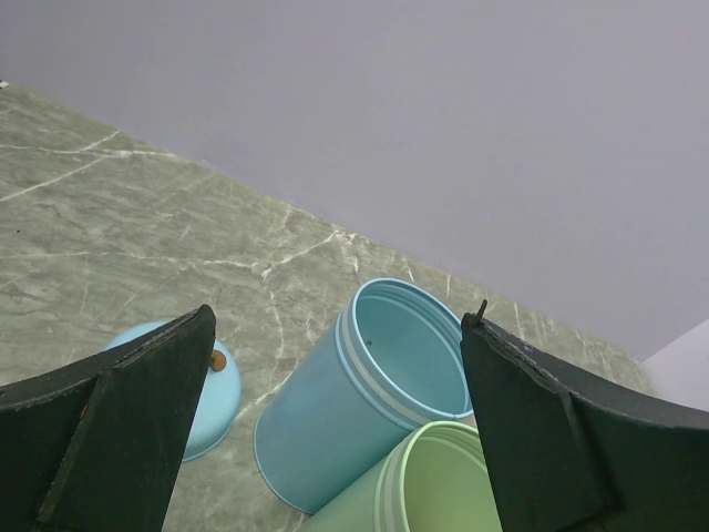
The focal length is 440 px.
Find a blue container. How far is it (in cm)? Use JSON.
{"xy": [382, 376], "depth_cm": 24.0}
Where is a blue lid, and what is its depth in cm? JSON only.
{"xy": [217, 407], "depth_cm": 32.0}
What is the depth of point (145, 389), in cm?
10.2
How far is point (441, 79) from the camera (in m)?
0.51
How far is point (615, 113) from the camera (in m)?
0.55
